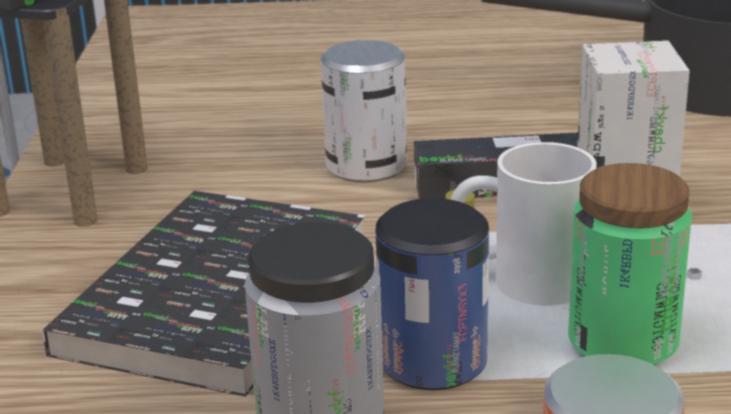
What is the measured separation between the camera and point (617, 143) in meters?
1.002

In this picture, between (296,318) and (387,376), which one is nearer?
(296,318)

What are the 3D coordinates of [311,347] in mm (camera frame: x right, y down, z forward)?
(-31, 80, 725)

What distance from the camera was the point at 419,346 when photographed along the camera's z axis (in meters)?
0.824

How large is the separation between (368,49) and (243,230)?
0.215 metres

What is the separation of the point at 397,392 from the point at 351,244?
14.4 centimetres

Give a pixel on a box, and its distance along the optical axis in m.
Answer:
[633,103], 0.987 m

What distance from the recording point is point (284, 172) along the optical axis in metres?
1.153

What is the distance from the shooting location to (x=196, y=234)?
100.2cm

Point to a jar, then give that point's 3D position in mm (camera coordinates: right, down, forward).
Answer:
(315, 322), at (-29, 65, 717)

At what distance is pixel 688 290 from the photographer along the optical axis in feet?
3.106

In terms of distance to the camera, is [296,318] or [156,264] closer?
[296,318]

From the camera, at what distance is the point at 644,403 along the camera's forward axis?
76.5 cm

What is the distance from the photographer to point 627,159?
1.009 metres

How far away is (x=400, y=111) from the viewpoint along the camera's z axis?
111.1cm

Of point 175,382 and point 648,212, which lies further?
point 175,382

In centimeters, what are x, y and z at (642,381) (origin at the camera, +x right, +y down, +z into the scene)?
(17.1, 10.8, 78.5)

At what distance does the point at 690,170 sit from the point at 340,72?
0.325m

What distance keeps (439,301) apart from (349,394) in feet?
0.318
